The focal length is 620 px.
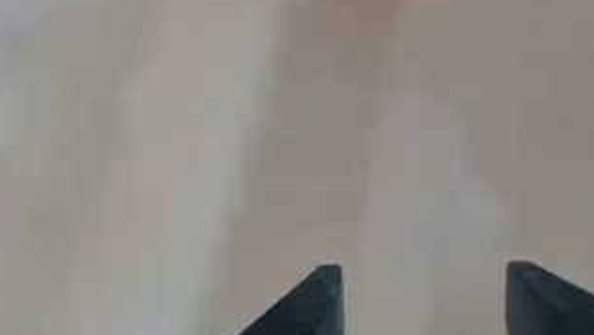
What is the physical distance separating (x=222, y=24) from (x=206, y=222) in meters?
0.082

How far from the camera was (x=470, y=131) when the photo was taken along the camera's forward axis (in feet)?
0.691

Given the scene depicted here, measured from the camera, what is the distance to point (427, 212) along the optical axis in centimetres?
20.2

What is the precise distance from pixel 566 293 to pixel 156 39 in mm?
201

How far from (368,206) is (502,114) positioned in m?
0.057

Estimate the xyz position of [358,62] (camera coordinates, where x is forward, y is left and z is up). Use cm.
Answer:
(23.0, -2.3, 3.9)

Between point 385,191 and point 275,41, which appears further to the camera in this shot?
point 275,41

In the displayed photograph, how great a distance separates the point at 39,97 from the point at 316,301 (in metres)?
0.196

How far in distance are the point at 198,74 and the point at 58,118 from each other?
0.055 meters

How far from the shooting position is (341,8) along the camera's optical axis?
241 mm

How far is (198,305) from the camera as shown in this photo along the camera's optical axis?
0.670ft

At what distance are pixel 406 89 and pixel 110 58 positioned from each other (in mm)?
117

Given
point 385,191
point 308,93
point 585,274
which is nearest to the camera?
point 585,274

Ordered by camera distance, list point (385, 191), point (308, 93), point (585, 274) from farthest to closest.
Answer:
point (308, 93) > point (385, 191) > point (585, 274)

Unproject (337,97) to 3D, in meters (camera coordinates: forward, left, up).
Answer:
(0.226, -0.015, 0.025)

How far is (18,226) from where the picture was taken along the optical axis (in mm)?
229

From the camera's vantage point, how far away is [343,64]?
0.231 meters

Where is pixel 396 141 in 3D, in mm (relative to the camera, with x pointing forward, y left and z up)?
(214, -35, 9)

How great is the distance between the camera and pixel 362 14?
0.238 metres

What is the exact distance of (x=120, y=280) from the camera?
0.213 m

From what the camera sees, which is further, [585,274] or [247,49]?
[247,49]

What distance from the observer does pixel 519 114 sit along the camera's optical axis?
20.9cm

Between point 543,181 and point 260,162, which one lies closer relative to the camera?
point 543,181
